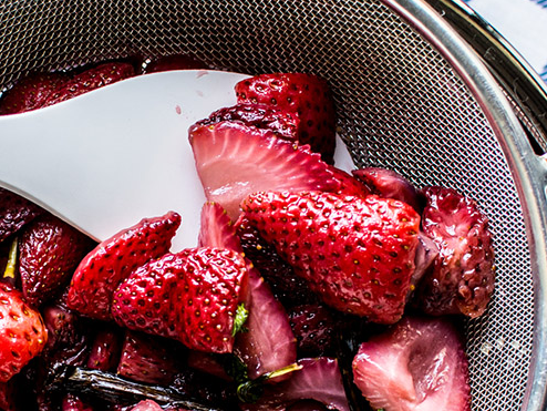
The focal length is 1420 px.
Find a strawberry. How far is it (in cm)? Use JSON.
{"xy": [342, 248], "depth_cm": 32.2}
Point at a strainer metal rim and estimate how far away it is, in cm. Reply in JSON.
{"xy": [532, 211], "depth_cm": 31.8}
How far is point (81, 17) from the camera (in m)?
0.35
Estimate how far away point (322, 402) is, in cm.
35.1
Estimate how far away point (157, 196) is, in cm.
34.9
